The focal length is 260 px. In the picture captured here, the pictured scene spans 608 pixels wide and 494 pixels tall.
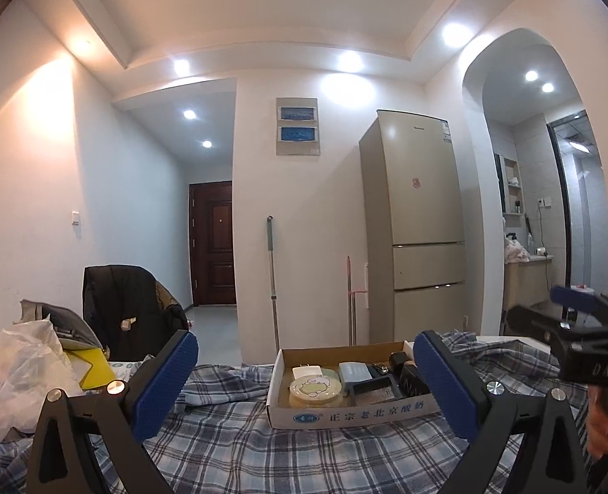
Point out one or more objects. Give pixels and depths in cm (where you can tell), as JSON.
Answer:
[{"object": "shallow cardboard box", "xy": [349, 414], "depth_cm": 26.8}, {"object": "white charger", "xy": [306, 370]}, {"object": "checked cloth", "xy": [264, 449], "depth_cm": 23.3}, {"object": "grey case", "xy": [355, 370], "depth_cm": 39.0}]

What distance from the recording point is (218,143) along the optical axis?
10.853ft

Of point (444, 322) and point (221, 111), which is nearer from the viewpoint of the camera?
point (444, 322)

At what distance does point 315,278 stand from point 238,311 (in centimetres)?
59.2

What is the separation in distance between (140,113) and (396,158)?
2.584m

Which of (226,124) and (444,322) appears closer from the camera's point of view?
(444,322)

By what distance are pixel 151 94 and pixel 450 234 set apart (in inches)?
104.79

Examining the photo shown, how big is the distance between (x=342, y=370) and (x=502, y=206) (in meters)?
2.617

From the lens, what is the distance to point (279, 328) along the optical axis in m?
1.769

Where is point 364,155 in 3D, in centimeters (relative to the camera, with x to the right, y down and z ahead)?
(43.1, -65.6, 174.0)

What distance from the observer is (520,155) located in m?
2.042

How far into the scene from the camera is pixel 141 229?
8.457 ft

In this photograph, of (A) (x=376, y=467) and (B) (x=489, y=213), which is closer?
(A) (x=376, y=467)

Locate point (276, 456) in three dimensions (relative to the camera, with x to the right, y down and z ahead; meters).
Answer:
(-0.032, 0.234, 0.221)

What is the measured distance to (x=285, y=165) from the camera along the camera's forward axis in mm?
1820

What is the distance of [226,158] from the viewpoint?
395.8cm

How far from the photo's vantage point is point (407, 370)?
1.071ft

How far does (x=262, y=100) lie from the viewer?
5.947ft
